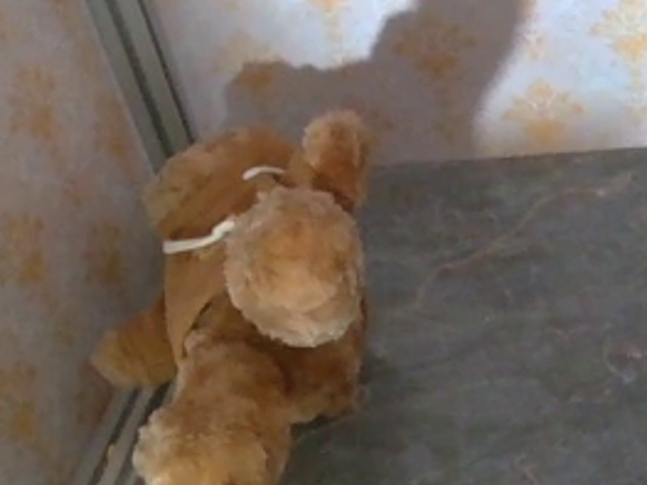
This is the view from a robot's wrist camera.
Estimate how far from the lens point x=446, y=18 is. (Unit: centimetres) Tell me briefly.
It's 68.3 centimeters away.
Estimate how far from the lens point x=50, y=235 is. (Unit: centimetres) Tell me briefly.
It's 64.4 centimeters away.
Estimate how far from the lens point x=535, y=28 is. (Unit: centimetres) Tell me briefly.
It's 67.4 centimeters away.
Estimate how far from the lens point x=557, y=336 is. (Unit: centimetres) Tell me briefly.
It's 57.6 centimeters away.
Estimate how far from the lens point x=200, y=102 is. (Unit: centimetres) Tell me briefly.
It's 77.4 centimeters away.
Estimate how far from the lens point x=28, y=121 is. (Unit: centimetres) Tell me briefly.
It's 62.7 centimeters away.
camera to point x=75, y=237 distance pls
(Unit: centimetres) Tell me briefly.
Roughly 66.9 centimeters.
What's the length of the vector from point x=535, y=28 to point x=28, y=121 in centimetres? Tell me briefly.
It comes to 34.6 centimeters.
